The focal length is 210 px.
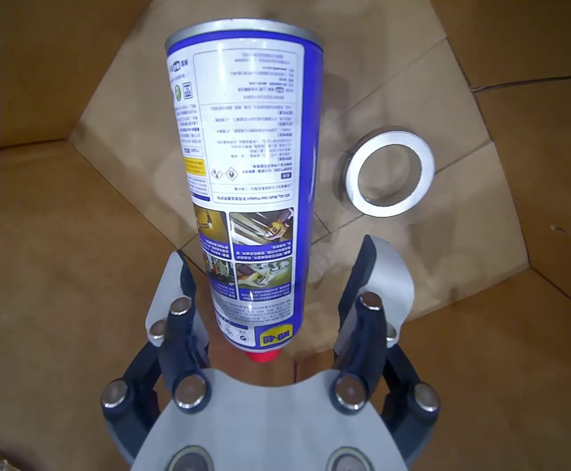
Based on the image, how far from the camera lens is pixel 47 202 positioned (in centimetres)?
12.2

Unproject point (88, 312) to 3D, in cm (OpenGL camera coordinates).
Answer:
(-10.3, -4.0, -11.2)

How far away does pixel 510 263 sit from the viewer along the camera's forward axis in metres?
0.152

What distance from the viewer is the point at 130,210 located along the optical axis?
0.553 feet

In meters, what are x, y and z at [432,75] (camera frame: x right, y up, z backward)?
(0.085, 0.089, -0.108)

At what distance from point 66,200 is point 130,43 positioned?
0.348 feet

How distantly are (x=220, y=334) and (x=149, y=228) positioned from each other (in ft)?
0.346

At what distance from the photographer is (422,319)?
0.183m

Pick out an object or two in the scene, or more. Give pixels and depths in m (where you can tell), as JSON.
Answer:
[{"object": "box floor", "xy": [445, 111], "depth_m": 0.115}, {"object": "metal ring", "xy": [389, 172]}, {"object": "spray can", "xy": [250, 178], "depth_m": 0.075}]

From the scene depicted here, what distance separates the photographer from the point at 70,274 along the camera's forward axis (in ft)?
0.375

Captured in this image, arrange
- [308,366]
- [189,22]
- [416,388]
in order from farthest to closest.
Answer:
[308,366]
[189,22]
[416,388]

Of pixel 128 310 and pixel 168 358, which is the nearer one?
pixel 168 358

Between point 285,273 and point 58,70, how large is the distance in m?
0.157

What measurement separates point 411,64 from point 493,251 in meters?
0.142

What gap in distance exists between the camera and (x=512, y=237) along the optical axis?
14.2 centimetres

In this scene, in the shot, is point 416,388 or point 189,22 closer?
point 416,388

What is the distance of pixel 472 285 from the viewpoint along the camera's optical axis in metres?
0.165

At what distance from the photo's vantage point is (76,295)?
11.2 centimetres
